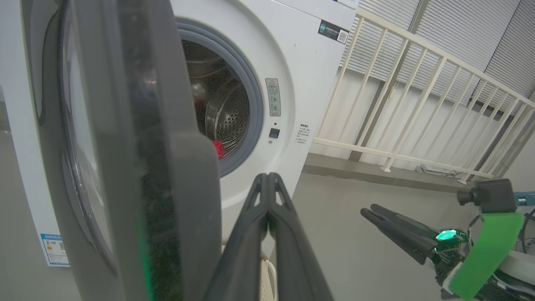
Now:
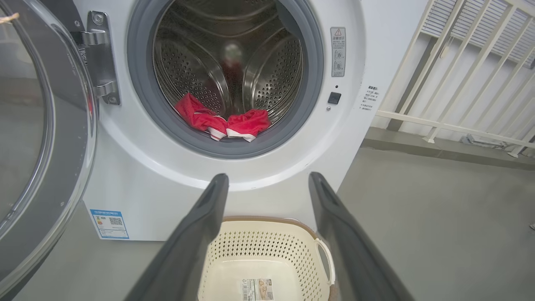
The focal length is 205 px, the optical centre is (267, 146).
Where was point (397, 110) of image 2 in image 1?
[356, 143]
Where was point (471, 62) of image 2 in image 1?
[415, 101]
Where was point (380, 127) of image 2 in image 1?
[343, 158]
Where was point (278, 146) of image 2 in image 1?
[228, 173]
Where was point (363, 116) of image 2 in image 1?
[299, 148]
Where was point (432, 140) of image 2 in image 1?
[388, 169]
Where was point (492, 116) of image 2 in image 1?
[440, 148]
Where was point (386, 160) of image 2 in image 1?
[346, 188]
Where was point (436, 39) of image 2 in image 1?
[384, 82]
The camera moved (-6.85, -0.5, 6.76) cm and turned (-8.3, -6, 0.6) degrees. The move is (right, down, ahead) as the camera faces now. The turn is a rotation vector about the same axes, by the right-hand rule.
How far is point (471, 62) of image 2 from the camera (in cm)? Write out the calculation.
Same point in image 1: (415, 101)
Lens distortion: too large to triangulate
Estimated depth ≈ 135.5 cm
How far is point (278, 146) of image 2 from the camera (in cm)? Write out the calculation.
Same point in image 1: (228, 173)
Lens distortion: small
Without the rotation = (228, 173) rotated by (8.3, 6, -0.6) degrees = (250, 143)
Disparity in x = 250 − 278 = -28 px
Pixels from centre = 250 − 267 = -17 px
Depth = (focal length × move right − pixels from centre × move ahead) / disparity = (205 × (-6.85) − (-17) × 6.76) / (-28) = (-1404.25 − (-114.92)) / (-28) = -1289.33 / (-28) = 46.0 cm
